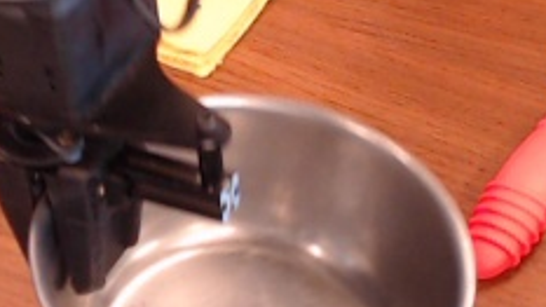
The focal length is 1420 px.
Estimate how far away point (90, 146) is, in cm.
38.8
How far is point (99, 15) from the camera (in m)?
0.361
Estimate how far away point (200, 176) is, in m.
0.374
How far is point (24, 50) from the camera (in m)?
0.359
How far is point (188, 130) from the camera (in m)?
0.360
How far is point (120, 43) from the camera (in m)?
0.375
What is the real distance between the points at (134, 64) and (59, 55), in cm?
3.4
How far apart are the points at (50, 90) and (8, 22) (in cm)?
2.1
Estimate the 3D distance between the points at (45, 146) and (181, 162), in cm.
4.0
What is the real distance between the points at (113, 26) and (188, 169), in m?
0.042
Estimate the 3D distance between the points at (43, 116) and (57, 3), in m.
0.038
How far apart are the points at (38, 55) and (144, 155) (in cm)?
4.3
